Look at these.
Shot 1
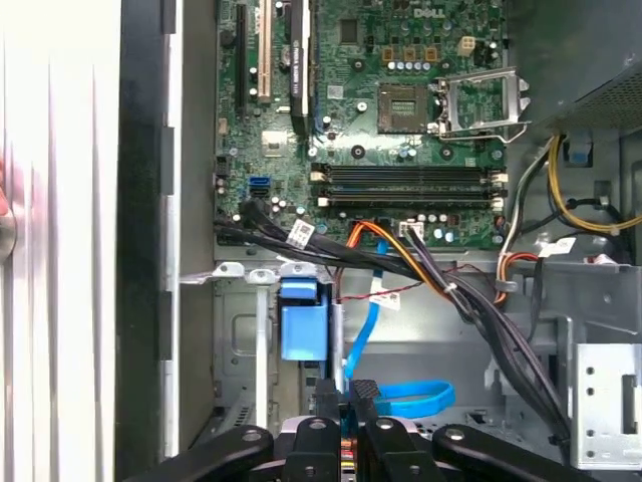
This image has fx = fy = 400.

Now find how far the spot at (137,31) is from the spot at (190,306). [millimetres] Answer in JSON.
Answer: {"value_mm": 174}
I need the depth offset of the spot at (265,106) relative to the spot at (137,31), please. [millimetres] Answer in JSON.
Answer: {"value_mm": 160}
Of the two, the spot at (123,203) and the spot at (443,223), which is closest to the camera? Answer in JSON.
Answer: {"value": "spot at (123,203)"}
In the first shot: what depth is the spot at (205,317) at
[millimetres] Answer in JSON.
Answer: {"value_mm": 326}
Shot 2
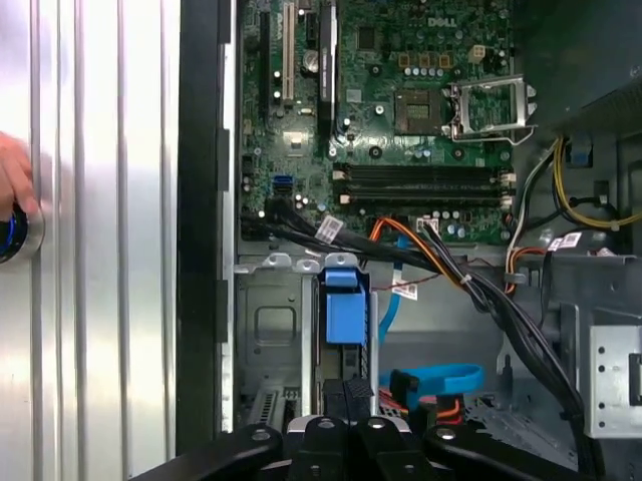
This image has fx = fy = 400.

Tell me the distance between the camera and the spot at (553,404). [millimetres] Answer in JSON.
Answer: {"value_mm": 304}
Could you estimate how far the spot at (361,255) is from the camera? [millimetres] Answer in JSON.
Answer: {"value_mm": 299}
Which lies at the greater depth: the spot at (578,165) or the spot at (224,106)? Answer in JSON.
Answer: {"value": "spot at (578,165)"}
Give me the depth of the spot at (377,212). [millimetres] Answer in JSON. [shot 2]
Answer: {"value_mm": 352}
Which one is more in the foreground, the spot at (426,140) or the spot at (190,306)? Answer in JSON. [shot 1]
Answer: {"value": "spot at (190,306)"}
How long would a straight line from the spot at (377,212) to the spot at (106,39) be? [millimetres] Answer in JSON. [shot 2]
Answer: {"value_mm": 302}
